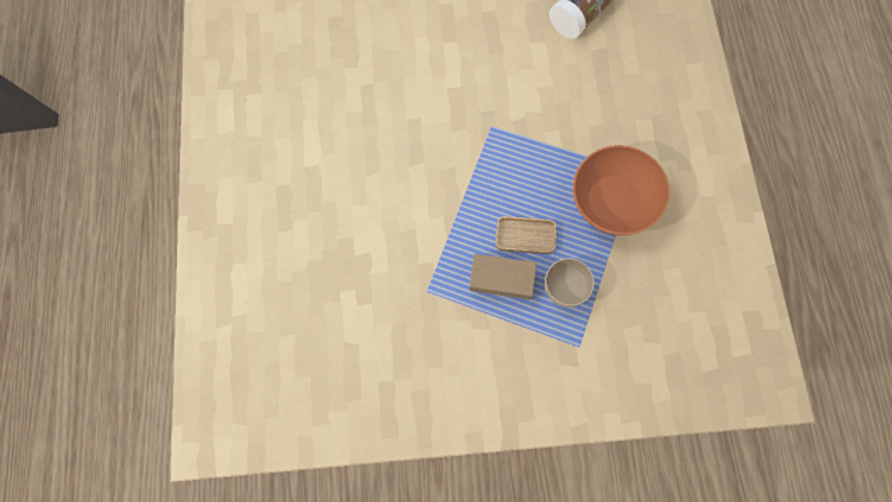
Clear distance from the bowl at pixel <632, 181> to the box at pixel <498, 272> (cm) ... 8.7
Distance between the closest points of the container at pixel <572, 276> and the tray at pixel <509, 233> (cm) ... 2.1
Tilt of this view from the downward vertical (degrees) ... 15
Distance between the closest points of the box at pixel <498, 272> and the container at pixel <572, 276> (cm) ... 1.4
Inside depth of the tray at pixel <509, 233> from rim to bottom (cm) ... 0.9
